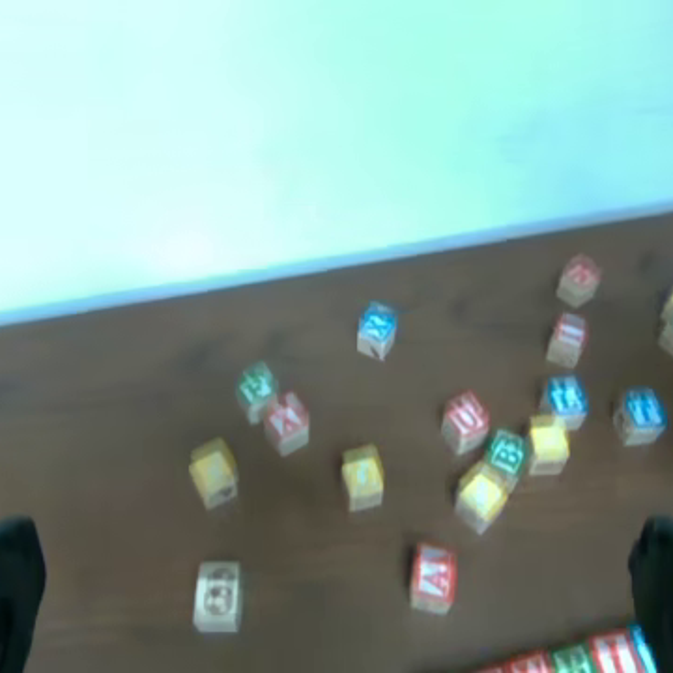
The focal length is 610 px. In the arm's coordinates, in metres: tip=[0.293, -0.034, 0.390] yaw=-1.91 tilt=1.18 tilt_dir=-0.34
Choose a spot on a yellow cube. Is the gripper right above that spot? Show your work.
Yellow cube: at (212, 464)
Spot straight below the gripper: below the picture
Offset right in the picture ≈ -0.098 m
Offset up in the picture ≈ 0.225 m
Picture right, in the arm's axes = (cos(yaw), sin(yaw)) = (cos(-1.91), sin(-1.91)) = (-0.333, -0.943)
Picture up, in the arm's axes = (-sin(yaw), cos(yaw)) = (0.943, -0.333)
Move = offset right × picture right + offset up × picture up = -0.098 × (-0.333, -0.943) + 0.225 × (0.943, -0.333) = (0.245, 0.017) m
Target = tip + move = (0.293, -0.034) + (0.245, 0.017) = (0.538, -0.017) m
Length of the move = √(0.245² + 0.017²) = 0.246 m
Lined up (within 0.02 m)? 0.246 ≥ 0.02, so no
